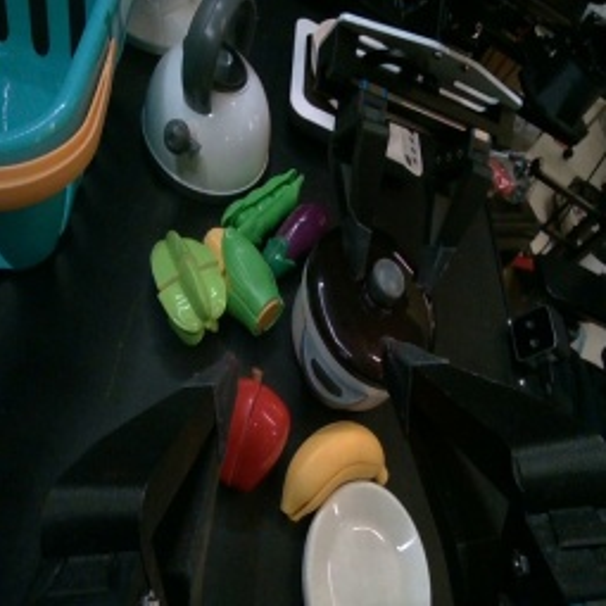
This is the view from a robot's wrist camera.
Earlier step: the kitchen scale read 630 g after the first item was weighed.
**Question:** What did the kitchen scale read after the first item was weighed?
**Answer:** 630 g

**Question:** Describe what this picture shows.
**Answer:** Black gripper jaws reach over a dark table holding toy fruit and vegetables, a white kettle, a lidded pot, a small white dish and a teal basket with an orange band.

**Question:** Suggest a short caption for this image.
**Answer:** Toy food and cookware on a dark table

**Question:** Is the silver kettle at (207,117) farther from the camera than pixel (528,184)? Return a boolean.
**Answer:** false

